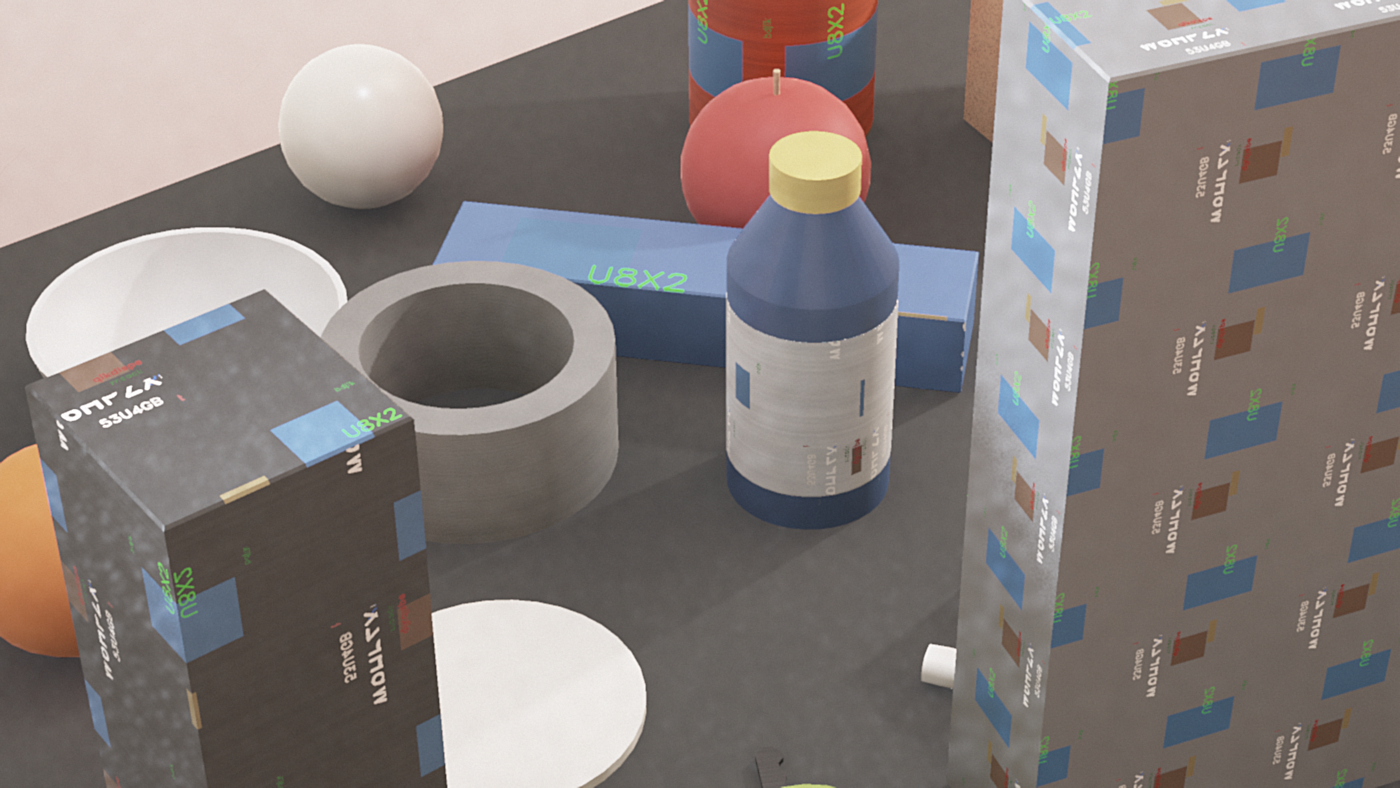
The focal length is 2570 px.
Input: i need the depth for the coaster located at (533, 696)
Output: 82.5 cm
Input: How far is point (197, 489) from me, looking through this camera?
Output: 60.1 cm
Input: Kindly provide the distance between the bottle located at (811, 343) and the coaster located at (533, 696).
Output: 14.7 cm
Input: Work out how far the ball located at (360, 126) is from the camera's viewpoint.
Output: 101.9 cm
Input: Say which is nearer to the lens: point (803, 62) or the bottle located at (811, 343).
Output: The bottle located at (811, 343)
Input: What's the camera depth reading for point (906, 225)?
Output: 105.1 cm
